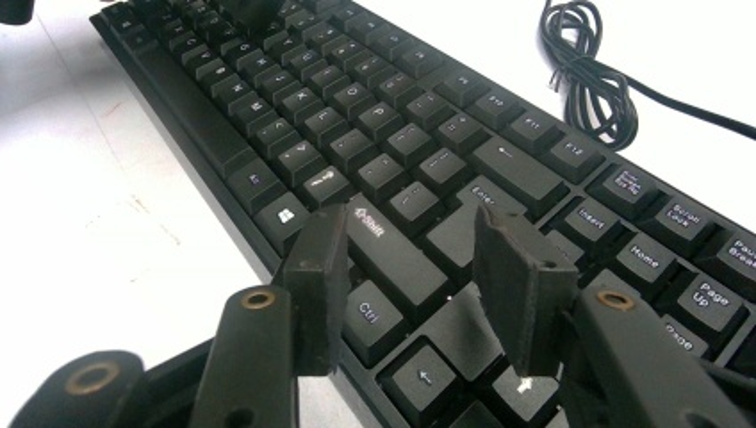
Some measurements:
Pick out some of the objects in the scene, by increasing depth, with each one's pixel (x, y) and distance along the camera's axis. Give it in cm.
black keyboard: [328, 102]; 17.8 cm
coiled black cable: [599, 104]; 18.1 cm

